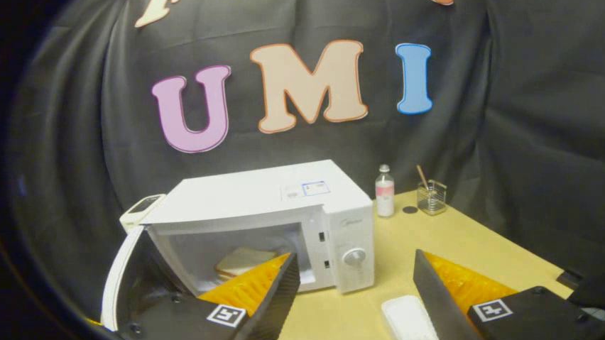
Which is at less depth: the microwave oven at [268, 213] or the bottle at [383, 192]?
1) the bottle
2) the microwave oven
2) the microwave oven
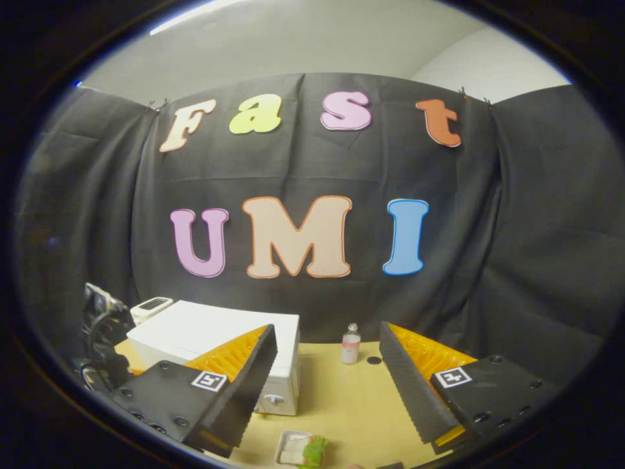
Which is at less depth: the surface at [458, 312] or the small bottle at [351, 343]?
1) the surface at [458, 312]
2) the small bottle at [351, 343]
2) the small bottle at [351, 343]
